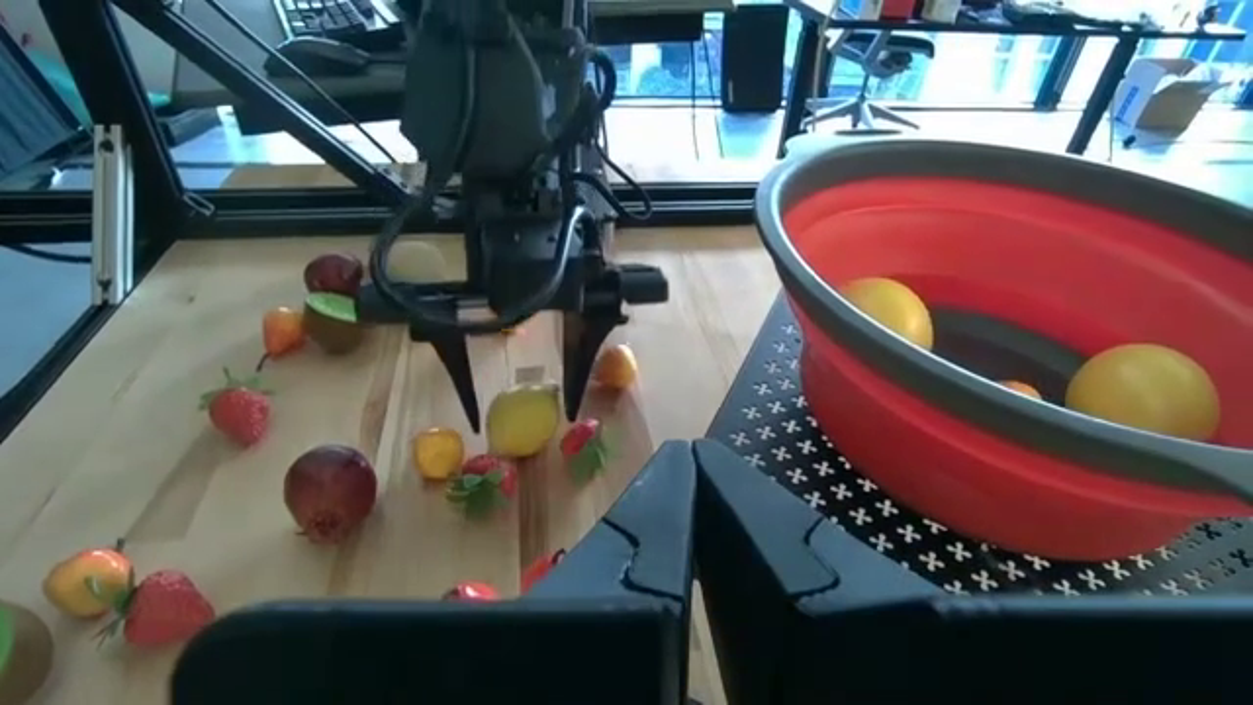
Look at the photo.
Imagine someone sliding the red bowl at 1050,243 over to the longer yellow fruit at 523,412. Right or left, in the image? left
Please say whether the longer yellow fruit at 523,412 is too wide for gripper fingers that open to 10cm. no
Quick one: in the image, is the red bowl at 1050,243 down or up from the longer yellow fruit at 523,412? up
